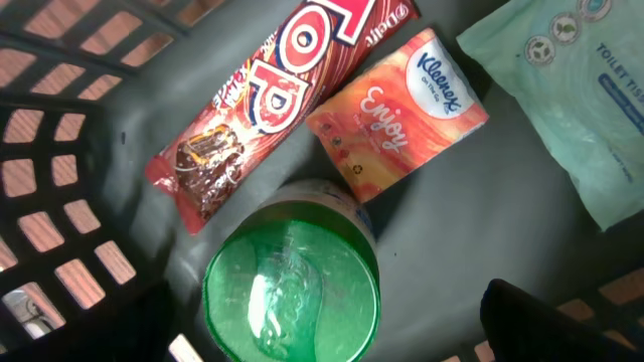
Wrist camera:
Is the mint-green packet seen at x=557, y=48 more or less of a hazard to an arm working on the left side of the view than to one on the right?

Less.

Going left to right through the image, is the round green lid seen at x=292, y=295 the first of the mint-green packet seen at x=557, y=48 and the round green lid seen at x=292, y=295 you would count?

Yes.

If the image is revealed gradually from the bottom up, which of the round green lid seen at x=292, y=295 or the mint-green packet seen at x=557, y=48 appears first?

The round green lid.

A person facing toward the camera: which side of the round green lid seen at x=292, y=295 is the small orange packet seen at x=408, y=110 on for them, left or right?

Left.

